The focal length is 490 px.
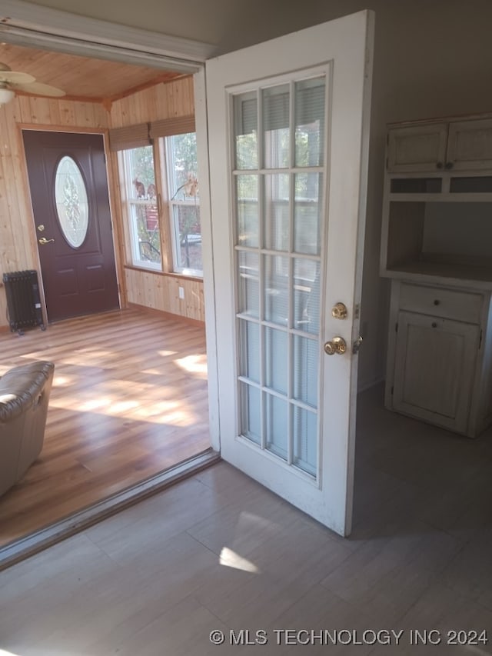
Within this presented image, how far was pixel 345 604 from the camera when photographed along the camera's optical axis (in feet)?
5.82

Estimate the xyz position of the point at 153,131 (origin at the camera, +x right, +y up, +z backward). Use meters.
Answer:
(-0.95, 2.03, -5.06)

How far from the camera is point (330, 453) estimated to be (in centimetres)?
201

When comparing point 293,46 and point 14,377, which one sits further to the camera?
point 14,377

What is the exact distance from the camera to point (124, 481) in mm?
2555

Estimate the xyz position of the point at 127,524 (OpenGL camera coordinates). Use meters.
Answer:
(-0.53, -0.89, -2.22)

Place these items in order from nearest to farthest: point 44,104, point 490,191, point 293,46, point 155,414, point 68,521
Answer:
point 293,46
point 68,521
point 490,191
point 155,414
point 44,104

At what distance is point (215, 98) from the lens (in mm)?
2123

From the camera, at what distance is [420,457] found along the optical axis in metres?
2.70

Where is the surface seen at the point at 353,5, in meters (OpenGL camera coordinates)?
(0.58, 1.74, -2.65)

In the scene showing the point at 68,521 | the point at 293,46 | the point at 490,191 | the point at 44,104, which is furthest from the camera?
the point at 44,104

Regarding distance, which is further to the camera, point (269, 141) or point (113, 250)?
point (113, 250)

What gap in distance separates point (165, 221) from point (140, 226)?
27.2 inches

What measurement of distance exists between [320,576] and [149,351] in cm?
305

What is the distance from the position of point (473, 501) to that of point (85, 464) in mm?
2007

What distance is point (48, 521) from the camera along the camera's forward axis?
226 centimetres

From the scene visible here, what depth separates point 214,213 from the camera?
7.52 ft

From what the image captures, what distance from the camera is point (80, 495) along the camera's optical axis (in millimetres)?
2447

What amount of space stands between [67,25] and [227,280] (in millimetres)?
1159

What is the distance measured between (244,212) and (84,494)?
1586 mm

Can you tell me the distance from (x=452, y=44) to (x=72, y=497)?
3270mm

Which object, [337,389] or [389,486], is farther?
[389,486]

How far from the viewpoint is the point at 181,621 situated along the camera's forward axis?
1.73m
